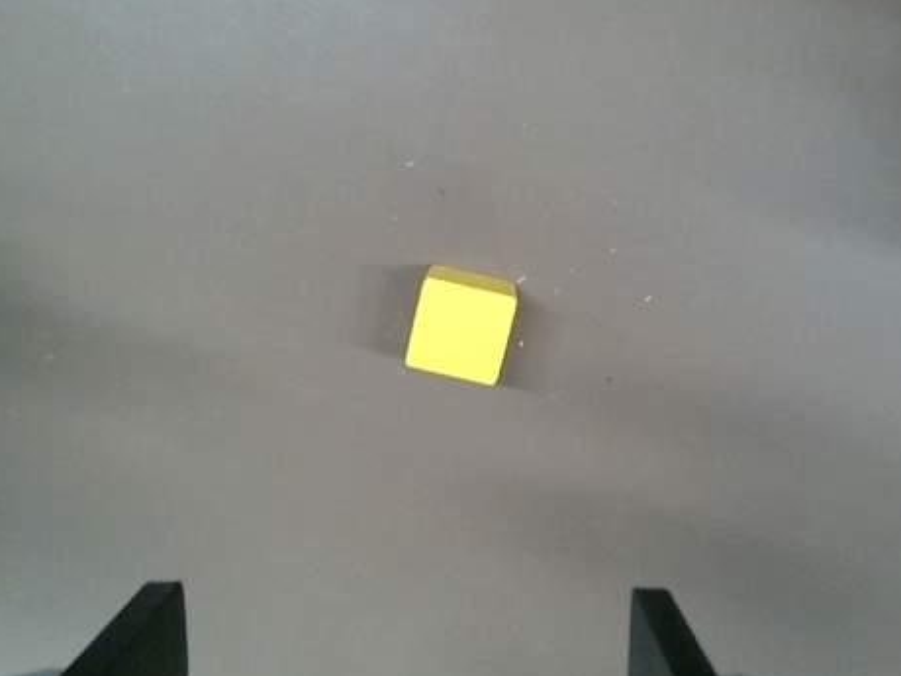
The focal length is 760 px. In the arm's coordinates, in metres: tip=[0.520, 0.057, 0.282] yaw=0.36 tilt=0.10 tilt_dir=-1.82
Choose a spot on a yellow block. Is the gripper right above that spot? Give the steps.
Yellow block: at (463, 326)
Spot straight below the gripper: (465, 354)
Gap right in the picture ~ -0.002 m
Gap up in the picture ~ 0.016 m
Picture right, in the arm's axes = (cos(yaw), sin(yaw)) = (cos(0.36), sin(0.36)) = (0.936, 0.352)
Picture up, in the arm's axes = (-sin(yaw), cos(yaw)) = (-0.352, 0.936)
Move = gap right * picture right + gap up * picture up = -0.002 * (0.936, 0.352) + 0.016 * (-0.352, 0.936) = (-0.008, 0.014) m
Goal = tip + move = (0.520, 0.057) + (-0.008, 0.014) = (0.512, 0.071) m
Distance to move = sqrt((-0.008)**2 + 0.014**2) = 0.016 m
Lined up (within 0.02 m)? 0.016 < 0.02, so yes
